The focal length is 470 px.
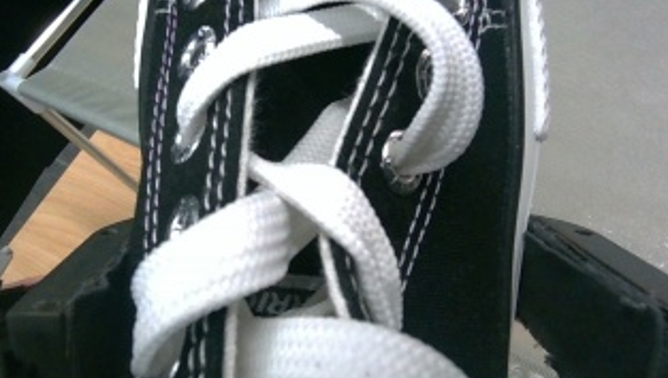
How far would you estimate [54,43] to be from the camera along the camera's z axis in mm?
318

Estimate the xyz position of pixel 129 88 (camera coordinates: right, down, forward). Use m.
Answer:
(-0.125, -0.061, 0.276)

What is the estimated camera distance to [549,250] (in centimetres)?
8.3

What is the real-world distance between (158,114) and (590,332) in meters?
0.077

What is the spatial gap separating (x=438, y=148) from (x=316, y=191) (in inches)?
0.89

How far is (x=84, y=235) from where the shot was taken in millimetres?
486

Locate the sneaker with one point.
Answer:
[327, 118]

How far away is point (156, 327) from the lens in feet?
0.191

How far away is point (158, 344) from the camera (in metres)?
0.059

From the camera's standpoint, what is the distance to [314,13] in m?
0.074

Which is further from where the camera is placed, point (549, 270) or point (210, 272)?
point (549, 270)

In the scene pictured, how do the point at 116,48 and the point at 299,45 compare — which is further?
the point at 116,48

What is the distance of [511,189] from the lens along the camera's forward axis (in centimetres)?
8.1

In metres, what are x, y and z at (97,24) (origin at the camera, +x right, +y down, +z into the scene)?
(-0.167, -0.116, 0.319)

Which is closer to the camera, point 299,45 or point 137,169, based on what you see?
point 299,45

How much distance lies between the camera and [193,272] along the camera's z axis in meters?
0.059

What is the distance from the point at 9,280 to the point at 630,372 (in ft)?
1.917
